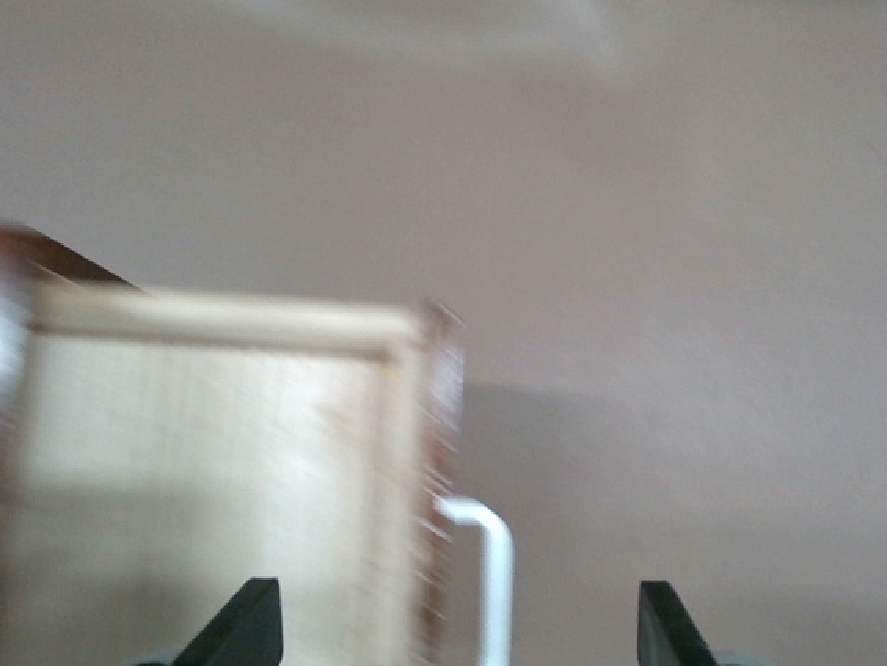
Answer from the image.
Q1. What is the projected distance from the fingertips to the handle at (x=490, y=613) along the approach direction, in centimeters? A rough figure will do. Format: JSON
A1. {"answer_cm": 24}

